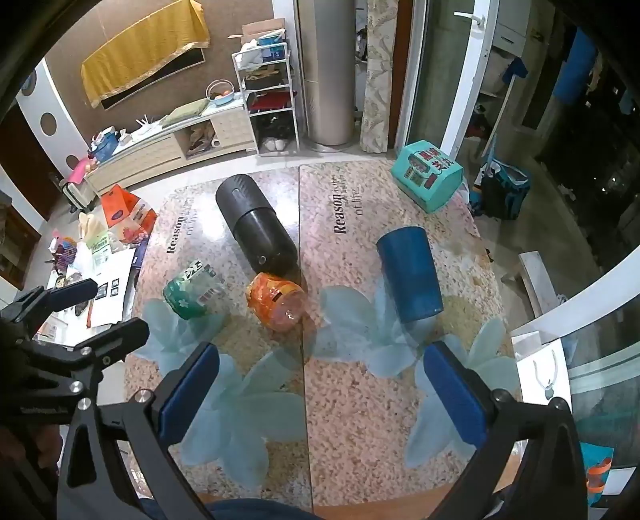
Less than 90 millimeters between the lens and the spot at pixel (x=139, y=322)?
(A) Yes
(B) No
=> (B)
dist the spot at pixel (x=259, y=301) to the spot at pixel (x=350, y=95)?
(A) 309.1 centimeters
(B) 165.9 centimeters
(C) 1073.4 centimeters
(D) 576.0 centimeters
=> (B)
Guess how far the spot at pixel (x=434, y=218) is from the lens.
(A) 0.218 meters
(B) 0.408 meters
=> (B)
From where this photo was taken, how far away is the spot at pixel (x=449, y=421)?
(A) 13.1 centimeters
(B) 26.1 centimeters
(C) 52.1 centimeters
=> (B)
